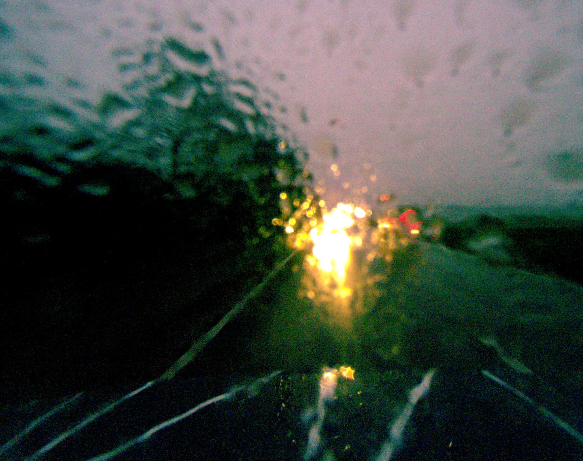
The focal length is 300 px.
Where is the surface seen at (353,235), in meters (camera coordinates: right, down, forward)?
(5.06, 0.38, 23.82)

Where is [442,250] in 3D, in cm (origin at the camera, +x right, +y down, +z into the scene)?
(688, 95, 1298)

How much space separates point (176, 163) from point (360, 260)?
1453 centimetres

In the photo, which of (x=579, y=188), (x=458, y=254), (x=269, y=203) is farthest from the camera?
(x=269, y=203)

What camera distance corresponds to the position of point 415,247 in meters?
13.6

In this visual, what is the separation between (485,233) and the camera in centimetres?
3254

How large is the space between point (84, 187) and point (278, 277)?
584 cm

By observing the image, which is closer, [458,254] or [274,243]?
[458,254]

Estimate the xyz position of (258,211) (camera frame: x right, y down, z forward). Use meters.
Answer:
(-3.76, -2.28, 36.74)

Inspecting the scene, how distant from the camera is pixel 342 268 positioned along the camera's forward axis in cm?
925

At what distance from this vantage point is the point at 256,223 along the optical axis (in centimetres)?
3559

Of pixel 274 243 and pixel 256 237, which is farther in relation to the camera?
pixel 256 237

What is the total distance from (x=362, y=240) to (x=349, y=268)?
10.3m

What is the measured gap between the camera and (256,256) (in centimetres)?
1495

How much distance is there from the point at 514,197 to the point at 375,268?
735 centimetres

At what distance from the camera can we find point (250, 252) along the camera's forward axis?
17584mm

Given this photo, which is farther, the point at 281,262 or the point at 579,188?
the point at 281,262

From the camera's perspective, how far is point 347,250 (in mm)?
13807

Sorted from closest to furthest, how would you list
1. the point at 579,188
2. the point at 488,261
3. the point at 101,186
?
the point at 579,188
the point at 101,186
the point at 488,261

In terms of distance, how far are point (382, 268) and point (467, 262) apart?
3.47 m

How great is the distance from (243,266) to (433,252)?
8.04 metres

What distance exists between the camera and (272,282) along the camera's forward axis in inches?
309

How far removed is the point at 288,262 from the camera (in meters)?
11.3
